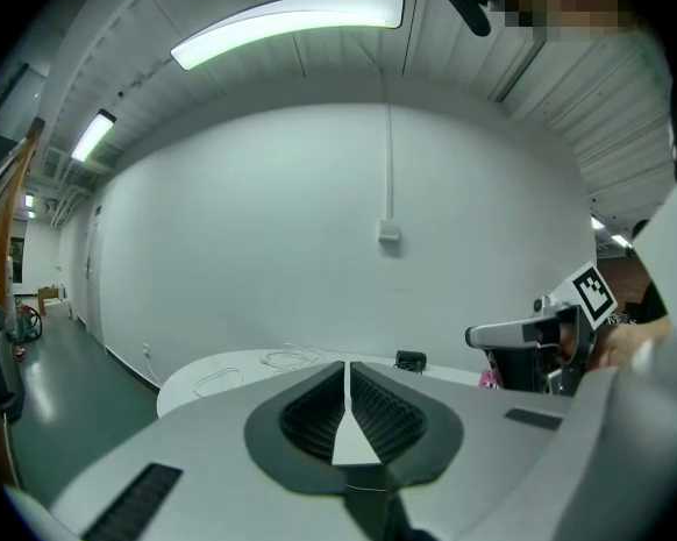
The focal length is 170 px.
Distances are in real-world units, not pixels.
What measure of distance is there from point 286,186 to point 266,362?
0.831 meters

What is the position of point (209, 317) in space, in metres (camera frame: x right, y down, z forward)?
(-0.735, 0.259, 0.854)

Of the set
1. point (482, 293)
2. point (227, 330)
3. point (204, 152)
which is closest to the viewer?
point (482, 293)

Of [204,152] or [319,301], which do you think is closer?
[319,301]

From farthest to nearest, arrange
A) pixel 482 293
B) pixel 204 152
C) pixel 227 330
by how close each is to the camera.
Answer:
pixel 204 152 → pixel 227 330 → pixel 482 293

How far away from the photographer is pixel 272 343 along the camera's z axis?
81.1 centimetres

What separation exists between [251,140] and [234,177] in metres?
0.273

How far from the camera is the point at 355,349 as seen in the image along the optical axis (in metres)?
0.774

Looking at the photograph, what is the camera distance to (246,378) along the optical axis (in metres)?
0.480

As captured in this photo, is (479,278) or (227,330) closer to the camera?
(479,278)

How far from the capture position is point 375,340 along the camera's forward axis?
76.9cm

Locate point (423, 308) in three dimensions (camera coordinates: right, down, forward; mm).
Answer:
(398, 177, 757)

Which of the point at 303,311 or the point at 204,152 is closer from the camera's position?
the point at 303,311

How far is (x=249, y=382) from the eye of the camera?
466mm

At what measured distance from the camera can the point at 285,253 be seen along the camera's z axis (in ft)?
2.723

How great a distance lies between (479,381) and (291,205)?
3.723ft

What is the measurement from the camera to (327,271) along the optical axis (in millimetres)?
806

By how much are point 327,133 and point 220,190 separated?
27.69 inches

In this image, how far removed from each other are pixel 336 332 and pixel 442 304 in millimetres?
520

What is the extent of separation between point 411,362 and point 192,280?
48.48 inches

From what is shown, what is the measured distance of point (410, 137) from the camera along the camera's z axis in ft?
2.641

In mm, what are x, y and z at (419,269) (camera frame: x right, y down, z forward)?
(374, -7, 769)

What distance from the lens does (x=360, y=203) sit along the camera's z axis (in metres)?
0.810
